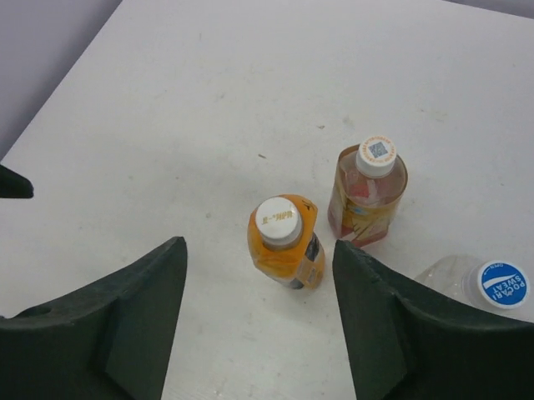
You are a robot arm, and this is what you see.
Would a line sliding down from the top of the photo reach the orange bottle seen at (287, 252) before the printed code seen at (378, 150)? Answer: No.
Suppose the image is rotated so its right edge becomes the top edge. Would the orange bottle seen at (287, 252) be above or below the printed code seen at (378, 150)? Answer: Below.
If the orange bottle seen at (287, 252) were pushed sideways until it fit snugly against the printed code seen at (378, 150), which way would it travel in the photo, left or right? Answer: Right.
